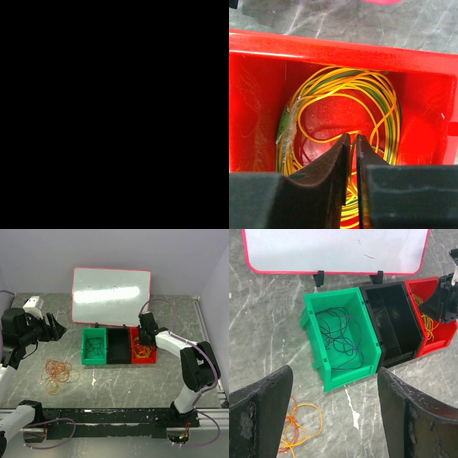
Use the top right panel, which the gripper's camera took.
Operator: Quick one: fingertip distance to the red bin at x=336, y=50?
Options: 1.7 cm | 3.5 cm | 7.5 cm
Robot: 7.5 cm
